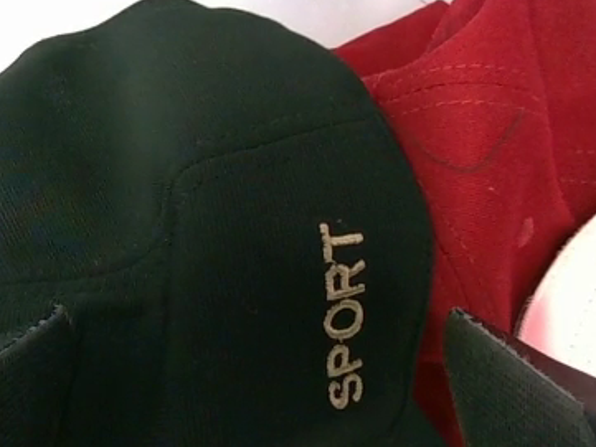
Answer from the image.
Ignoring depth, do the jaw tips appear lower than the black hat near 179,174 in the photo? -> yes
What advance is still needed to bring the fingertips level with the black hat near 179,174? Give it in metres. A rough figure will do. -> about 0.03m
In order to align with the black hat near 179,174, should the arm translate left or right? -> left
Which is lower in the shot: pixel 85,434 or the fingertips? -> pixel 85,434
